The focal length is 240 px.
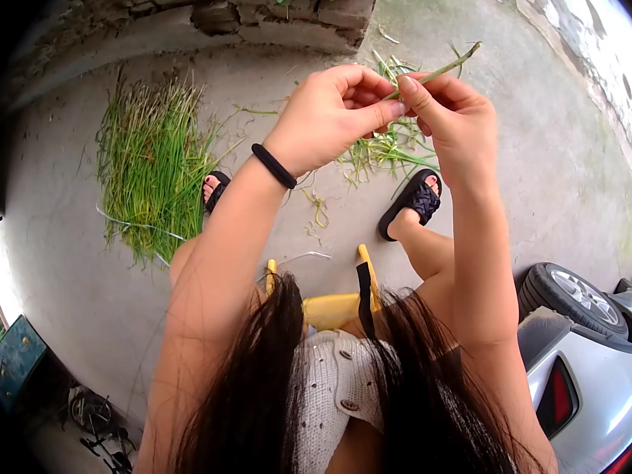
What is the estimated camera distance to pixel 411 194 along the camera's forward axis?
2.084 feet

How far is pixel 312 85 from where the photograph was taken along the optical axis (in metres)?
0.155

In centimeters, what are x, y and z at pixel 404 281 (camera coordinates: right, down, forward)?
(32.7, 16.7, 84.6)

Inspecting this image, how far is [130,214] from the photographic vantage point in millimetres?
671

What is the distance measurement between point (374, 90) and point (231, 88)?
58.2cm

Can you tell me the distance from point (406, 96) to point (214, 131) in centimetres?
63.0

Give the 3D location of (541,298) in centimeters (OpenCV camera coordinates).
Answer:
(81.1, 22.6, 56.5)

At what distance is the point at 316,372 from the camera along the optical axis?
0.224 m

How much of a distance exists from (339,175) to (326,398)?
583 millimetres

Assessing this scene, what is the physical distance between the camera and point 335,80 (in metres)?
0.156

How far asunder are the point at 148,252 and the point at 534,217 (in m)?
1.573

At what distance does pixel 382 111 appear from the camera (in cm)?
16.9

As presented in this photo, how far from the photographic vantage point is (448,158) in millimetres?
164

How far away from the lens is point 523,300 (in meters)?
0.697

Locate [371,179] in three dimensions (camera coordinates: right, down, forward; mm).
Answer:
(160, -168, 683)

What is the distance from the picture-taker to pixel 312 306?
1.699 feet
